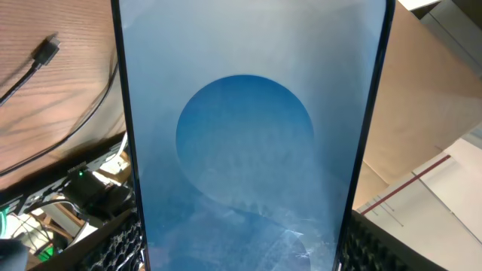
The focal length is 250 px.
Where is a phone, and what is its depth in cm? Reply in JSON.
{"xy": [250, 72], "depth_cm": 6.7}
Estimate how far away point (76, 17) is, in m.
0.246
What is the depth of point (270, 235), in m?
0.084
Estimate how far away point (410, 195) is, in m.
2.457
